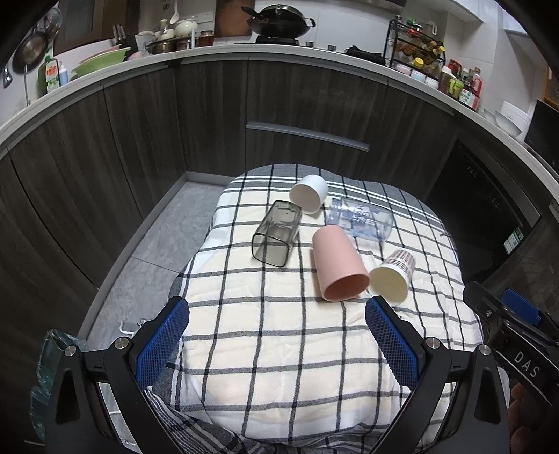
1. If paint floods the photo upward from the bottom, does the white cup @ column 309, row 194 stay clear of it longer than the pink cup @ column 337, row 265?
yes
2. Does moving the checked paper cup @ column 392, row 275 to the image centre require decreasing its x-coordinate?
yes
